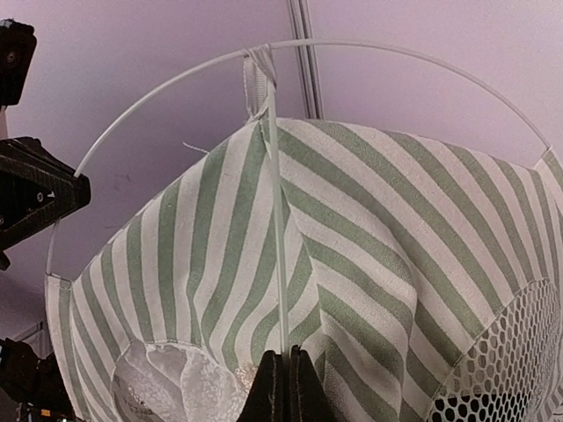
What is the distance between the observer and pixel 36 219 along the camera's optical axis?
0.421 ft

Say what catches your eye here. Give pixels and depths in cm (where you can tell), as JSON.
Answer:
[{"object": "mesh window", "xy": [503, 360]}, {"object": "bent pole", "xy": [413, 54], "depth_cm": 40.5}]

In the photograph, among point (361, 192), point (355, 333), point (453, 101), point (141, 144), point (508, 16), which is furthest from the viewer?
point (141, 144)

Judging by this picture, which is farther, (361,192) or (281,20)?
(281,20)

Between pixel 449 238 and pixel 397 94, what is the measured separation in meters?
0.428

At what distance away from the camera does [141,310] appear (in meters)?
0.175

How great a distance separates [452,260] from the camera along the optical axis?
4.99 inches

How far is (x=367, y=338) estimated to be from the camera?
0.095 metres

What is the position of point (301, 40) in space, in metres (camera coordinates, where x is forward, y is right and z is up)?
(0.561, 0.038, 0.354)

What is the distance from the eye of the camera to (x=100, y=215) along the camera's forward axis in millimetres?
516

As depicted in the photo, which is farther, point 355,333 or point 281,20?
point 281,20

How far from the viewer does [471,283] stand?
5.02 inches

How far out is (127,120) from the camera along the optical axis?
1.564 feet

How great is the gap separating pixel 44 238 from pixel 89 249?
0.328 ft

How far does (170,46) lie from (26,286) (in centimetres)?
56.7

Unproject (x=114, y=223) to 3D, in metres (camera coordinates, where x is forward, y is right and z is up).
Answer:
(0.541, -0.339, -0.028)

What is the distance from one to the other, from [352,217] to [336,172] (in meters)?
0.020

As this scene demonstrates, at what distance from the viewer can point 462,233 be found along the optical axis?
12.9cm
